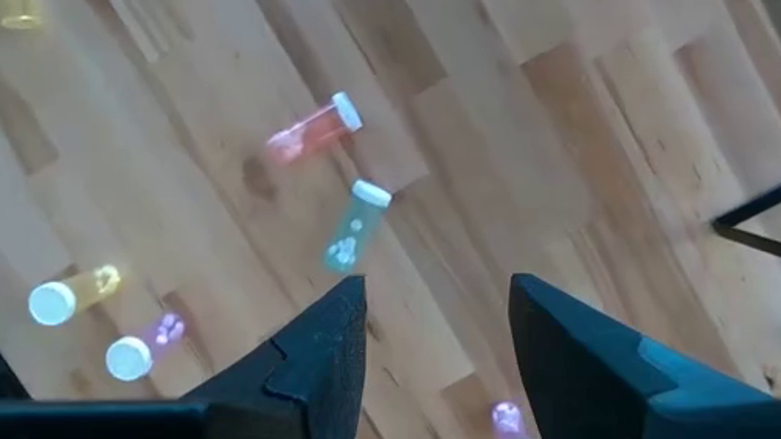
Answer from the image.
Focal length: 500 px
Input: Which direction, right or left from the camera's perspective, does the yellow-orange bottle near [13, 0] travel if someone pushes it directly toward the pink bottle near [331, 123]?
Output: right
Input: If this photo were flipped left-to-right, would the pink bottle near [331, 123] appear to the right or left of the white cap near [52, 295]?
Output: left
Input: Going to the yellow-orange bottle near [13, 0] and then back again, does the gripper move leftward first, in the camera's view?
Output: yes
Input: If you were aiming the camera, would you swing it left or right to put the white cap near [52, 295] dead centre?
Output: left
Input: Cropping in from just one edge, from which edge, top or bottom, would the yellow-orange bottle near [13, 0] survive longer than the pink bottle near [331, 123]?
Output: bottom
